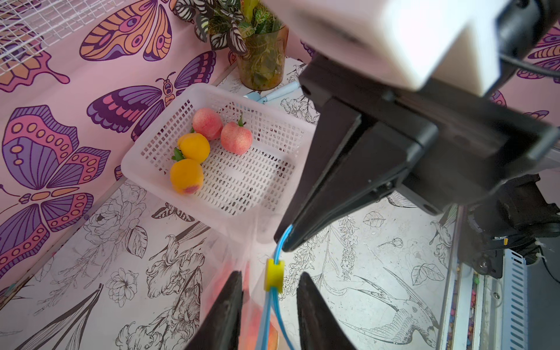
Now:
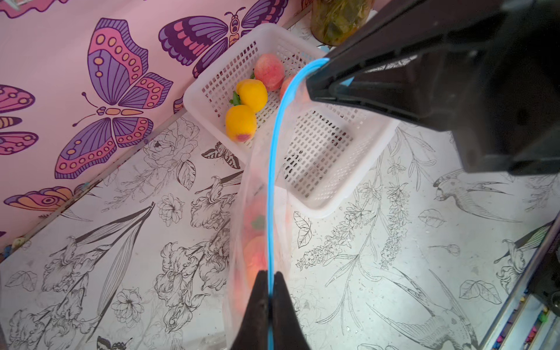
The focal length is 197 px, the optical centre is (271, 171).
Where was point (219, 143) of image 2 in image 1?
[166, 202]
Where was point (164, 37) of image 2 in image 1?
[94, 112]
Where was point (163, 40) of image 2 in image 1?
[92, 115]
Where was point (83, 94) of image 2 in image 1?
[0, 186]
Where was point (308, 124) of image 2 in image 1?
[253, 162]
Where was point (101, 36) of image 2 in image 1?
[17, 125]
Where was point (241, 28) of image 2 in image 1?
[175, 89]
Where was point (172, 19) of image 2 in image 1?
[100, 95]
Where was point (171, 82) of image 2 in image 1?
[109, 151]
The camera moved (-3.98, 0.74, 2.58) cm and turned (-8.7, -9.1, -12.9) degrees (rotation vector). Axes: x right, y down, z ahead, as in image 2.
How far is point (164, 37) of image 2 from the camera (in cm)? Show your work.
Match in image 1: (94, 112)
Lens distortion: small, but non-square pixels can throw off triangulation
Depth ≈ 39.3 cm
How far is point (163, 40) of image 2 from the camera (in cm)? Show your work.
Match in image 1: (92, 115)
Lens distortion: small, but non-square pixels can throw off triangulation
Depth ≈ 39.5 cm
